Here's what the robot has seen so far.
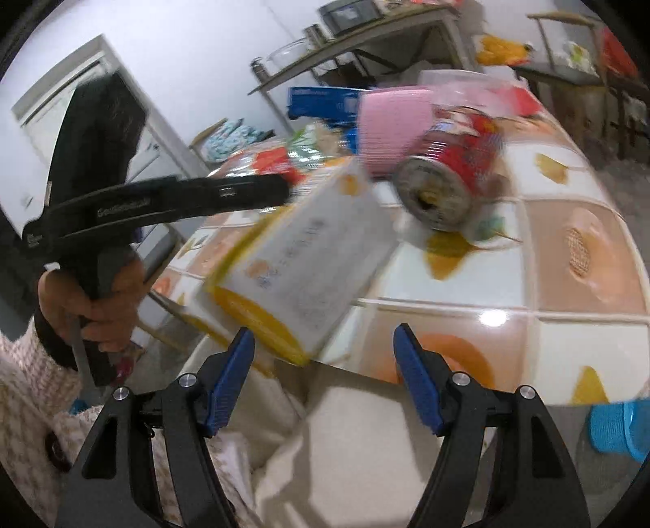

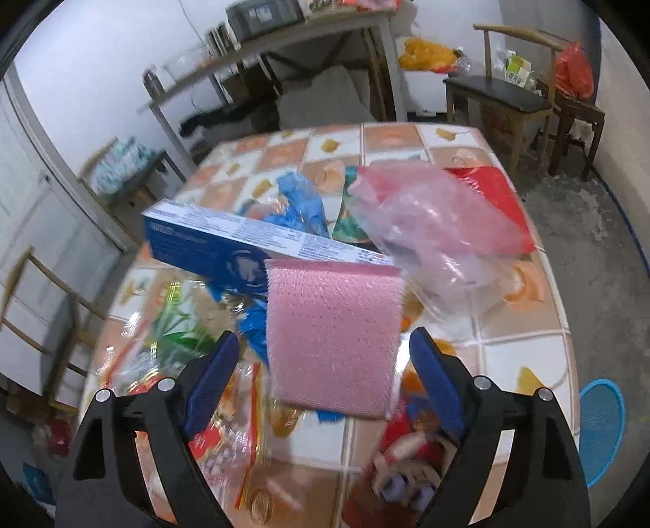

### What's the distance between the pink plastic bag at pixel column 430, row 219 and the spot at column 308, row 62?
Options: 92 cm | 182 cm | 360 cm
182 cm

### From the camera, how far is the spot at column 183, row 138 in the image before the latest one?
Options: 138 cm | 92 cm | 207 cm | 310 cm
138 cm

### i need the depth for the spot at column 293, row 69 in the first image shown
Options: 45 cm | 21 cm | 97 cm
97 cm

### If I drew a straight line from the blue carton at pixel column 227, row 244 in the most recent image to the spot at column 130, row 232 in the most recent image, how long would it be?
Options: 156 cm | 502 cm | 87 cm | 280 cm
156 cm

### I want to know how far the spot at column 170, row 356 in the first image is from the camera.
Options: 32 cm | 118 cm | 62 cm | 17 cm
118 cm

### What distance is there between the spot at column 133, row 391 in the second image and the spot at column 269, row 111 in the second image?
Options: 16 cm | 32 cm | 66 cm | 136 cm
136 cm

